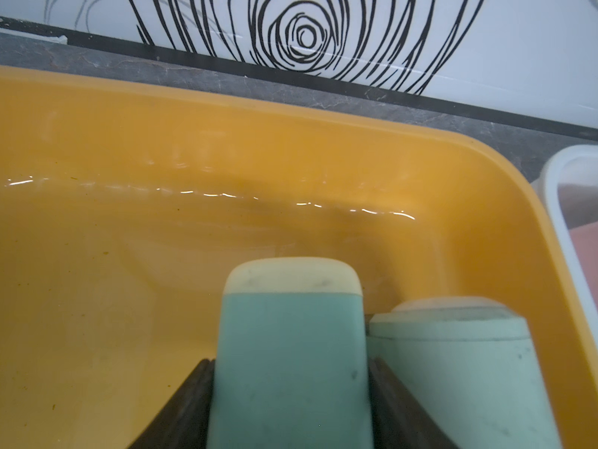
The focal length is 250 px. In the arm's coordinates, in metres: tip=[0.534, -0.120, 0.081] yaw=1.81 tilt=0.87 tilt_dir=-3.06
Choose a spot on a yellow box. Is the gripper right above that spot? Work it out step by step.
Yellow box: pixel (108, 191)
Going straight down, the gripper lands at: (289, 368)
Error right in the image: about -0.116 m
Error up in the image: about 0.099 m
Image right, in the arm's axes = (cos(yaw), sin(yaw)) = (cos(1.81), sin(1.81)) = (-0.237, 0.972)
Image up, in the arm's axes = (-sin(yaw), cos(yaw)) = (-0.972, -0.237)
Move = error right * image right + error up * image up = -0.116 * (-0.237, 0.972) + 0.099 * (-0.972, -0.237) = (-0.069, -0.136) m
Goal = tip + move = (0.534, -0.120) + (-0.069, -0.136) = (0.465, -0.256) m
Distance to move = sqrt((-0.069)^2 + (-0.136)^2) = 0.153 m
Lined up (within 0.02 m)? 0.153 >= 0.02, so no
